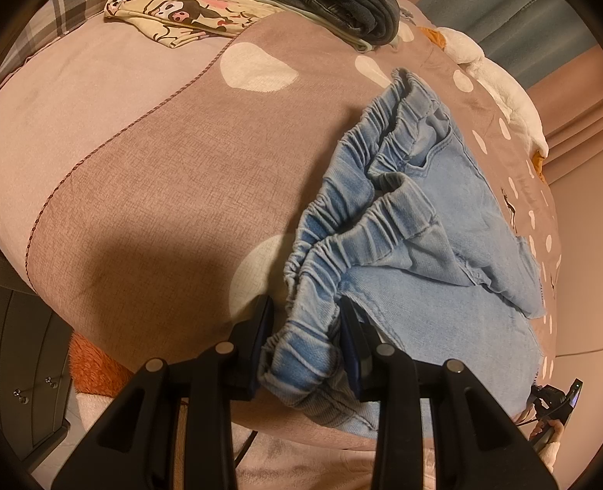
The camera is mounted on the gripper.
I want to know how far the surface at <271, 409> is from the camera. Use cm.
10.1 cm

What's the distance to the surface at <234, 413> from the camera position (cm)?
9.4 cm

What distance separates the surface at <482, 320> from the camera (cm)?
18.2 cm

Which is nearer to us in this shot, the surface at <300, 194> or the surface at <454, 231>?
the surface at <300, 194>

